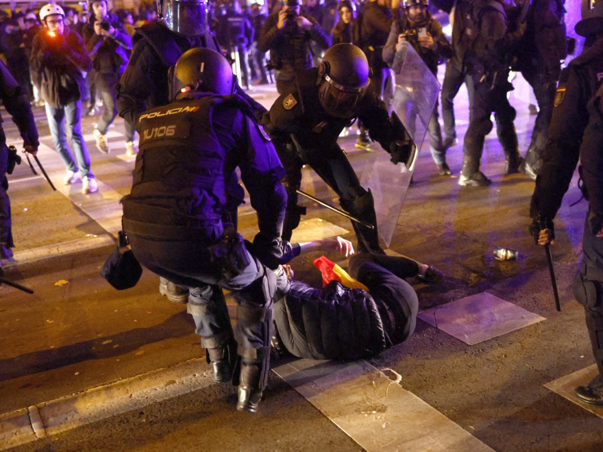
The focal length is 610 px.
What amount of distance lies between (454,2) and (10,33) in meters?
11.8

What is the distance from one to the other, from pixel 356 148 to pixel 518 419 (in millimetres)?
6702

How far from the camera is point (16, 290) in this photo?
505 centimetres

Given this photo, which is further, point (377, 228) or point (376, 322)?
point (377, 228)

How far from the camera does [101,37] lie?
9.19m

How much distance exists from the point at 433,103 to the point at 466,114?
7104 mm

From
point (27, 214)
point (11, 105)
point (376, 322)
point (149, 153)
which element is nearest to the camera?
point (149, 153)

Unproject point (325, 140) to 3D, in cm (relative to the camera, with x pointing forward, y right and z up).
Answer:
(444, 18, 62)

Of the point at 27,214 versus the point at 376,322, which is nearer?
the point at 376,322

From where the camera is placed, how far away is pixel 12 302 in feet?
15.7

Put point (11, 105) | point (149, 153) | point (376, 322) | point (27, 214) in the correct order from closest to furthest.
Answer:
point (149, 153), point (376, 322), point (11, 105), point (27, 214)

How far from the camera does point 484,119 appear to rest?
23.5ft

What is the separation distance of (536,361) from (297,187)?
207 centimetres

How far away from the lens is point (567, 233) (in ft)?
18.6

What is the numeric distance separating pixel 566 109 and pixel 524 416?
152cm

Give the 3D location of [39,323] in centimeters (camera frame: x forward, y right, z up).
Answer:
(440, -191, -71)

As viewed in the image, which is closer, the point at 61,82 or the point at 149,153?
the point at 149,153

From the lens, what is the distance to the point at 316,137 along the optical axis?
4417 millimetres

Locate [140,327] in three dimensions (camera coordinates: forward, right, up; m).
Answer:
(4.26, -1.14, -0.72)

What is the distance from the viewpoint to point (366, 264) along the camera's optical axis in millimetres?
3983

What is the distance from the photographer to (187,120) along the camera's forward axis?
2.77 m

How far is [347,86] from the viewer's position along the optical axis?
385 cm

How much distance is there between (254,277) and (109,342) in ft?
5.31
